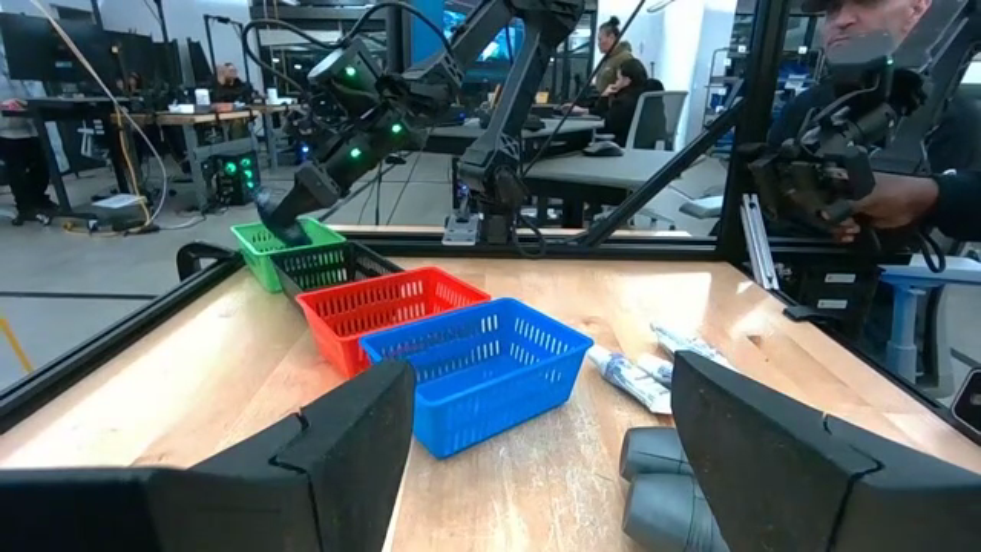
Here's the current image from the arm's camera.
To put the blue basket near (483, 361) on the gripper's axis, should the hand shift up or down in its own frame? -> Down
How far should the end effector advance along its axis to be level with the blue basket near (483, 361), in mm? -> Around 302mm
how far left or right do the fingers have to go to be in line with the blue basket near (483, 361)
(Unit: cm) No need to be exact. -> Left by 2cm
